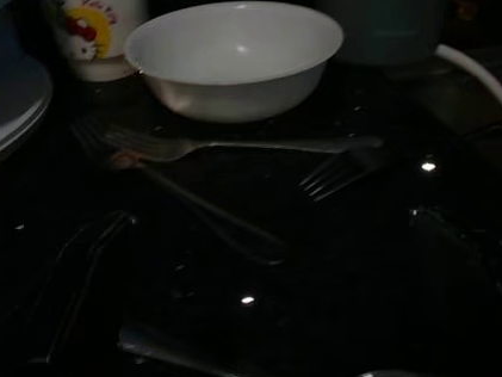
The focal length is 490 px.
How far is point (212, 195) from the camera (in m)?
0.283
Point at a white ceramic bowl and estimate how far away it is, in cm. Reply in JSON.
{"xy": [228, 62], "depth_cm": 39.4}
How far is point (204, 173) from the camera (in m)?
0.301
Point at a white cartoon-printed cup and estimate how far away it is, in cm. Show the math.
Location: (95, 2)
Edges: (53, 29), (146, 17)
Span in pixels = √((146 - 53)² + (29 - 17)²) = 94 px
Physical span ≈ 7.5 cm
Distance from the camera = focal length × physical span / span in pixels = 490 × 7.5 / 94 = 39.1 cm
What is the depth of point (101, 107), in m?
0.375
